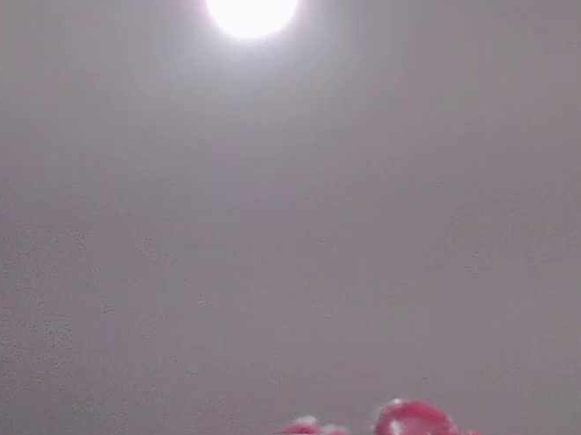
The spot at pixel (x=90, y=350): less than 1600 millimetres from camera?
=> Yes.
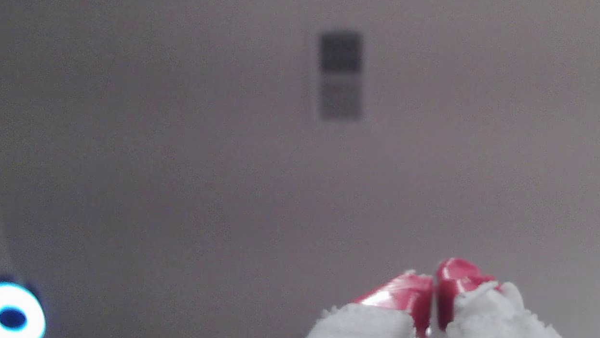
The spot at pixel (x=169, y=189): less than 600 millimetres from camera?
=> No.
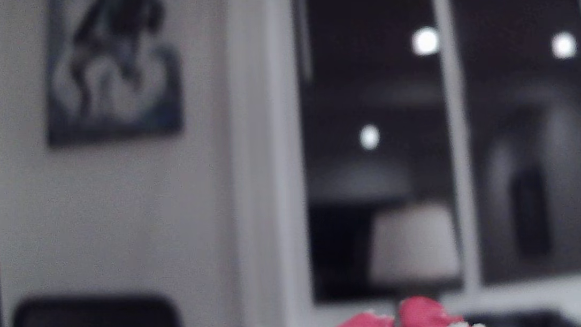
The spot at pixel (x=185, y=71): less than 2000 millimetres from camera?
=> Yes.
